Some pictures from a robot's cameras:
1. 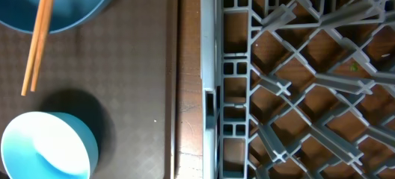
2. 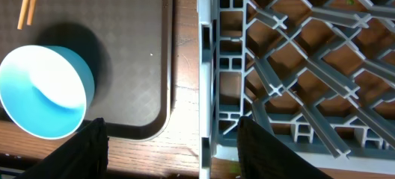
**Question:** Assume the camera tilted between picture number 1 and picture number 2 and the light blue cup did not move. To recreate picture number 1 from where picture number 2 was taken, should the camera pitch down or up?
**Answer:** up

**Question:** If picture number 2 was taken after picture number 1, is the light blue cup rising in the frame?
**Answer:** yes

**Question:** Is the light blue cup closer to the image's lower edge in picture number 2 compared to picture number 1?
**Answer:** no

